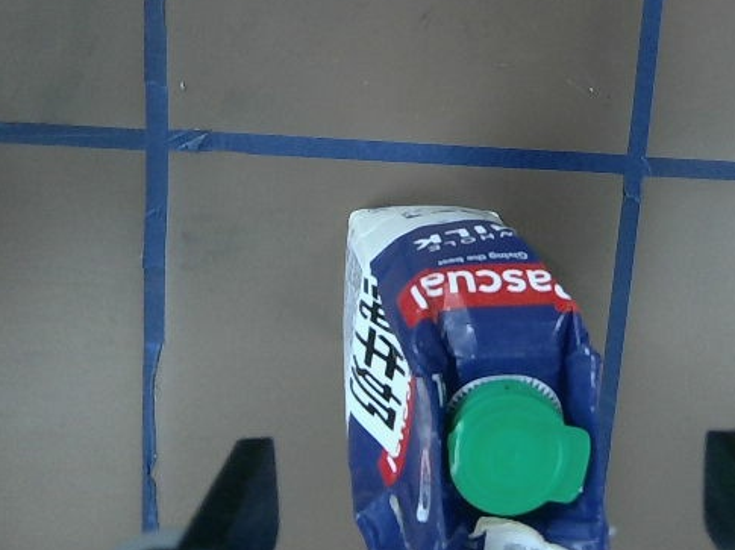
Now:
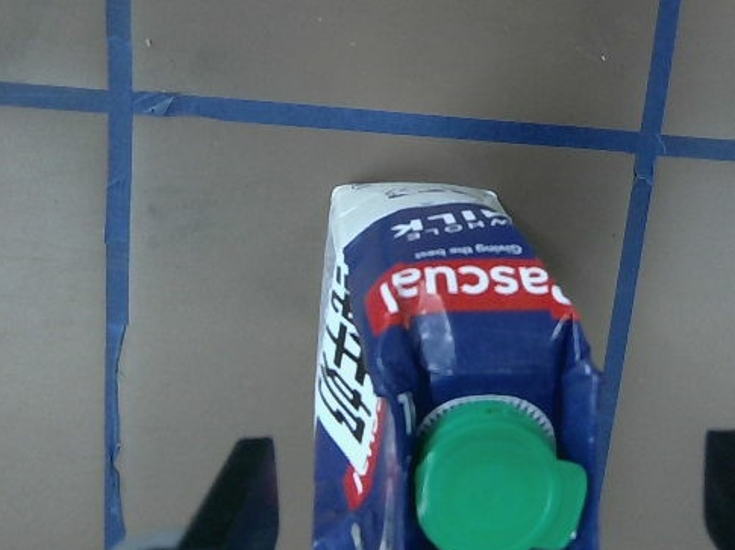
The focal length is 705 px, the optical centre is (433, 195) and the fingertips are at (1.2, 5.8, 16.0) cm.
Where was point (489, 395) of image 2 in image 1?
[506, 375]
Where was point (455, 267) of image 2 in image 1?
[472, 271]
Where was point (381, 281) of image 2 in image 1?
[411, 284]
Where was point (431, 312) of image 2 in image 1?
[454, 308]
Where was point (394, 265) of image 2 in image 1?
[421, 271]
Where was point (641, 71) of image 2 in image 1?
[626, 101]
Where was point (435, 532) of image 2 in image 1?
[466, 489]
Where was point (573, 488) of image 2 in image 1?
[579, 449]
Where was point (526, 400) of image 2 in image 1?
[537, 379]
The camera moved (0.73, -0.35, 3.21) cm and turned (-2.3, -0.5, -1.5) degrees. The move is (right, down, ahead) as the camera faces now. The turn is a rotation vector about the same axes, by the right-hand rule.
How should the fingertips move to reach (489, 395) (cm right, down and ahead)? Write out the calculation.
In image 1: (506, 375)
Lens distortion: small
With the camera's turn undone = (506, 375) rotated by (2.3, 0.5, 1.5) degrees = (507, 347)
Shift in y = 347 − 395 = -48 px
Pixels from centre = 347 − 195 = 152 px
Depth = (focal length × move down − pixels from centre × move ahead) ÷ shift = (705 × (-0.35) − 152 × 3.21) ÷ (-48) = (-246.75 − 487.92) ÷ (-48) = -734.67 ÷ (-48) = 15.3 cm
Right of the camera = (x − centre x) × depth ÷ focal length = (489 − 433) × 15.3 ÷ 705 = 1.2 cm
Down from the camera = (y − centre y) × depth ÷ focal length = (395 − 195) × 15.3 ÷ 705 = 4.3 cm
Offset = (right, down, depth) − fingertips = (1.2, 4.3, 15.3) − (1.2, 5.8, 16.0) = (0.0, -1.5, -0.7) cm
Would the fingertips close on that exact spot? maybe
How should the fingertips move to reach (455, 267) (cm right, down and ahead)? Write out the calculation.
In image 1: (472, 271)
Lens distortion: small
With the camera's turn undone = (472, 271) rotated by (2.3, 0.5, 1.5) degrees = (476, 244)
Shift in y = 244 − 267 = -23 px
Pixels from centre = 244 − 195 = 49 px
Depth = (focal length × move down − pixels from centre × move ahead) ÷ shift = (705 × (-0.35) − 49 × 3.21) ÷ (-23) = (-246.75 − 157.29) ÷ (-23) = -404.04 ÷ (-23) = 17.6 cm
Right of the camera = (x − centre x) × depth ÷ focal length = (455 − 433) × 17.6 ÷ 705 = 0.5 cm
Down from the camera = (y − centre y) × depth ÷ focal length = (267 − 195) × 17.6 ÷ 705 = 1.8 cm
Offset = (right, down, depth) − fingertips = (0.5, 1.8, 17.6) − (1.2, 5.8, 16.0) = (-0.7, -4.0, 1.6) cm
Would the fingertips close on that exact spot? no
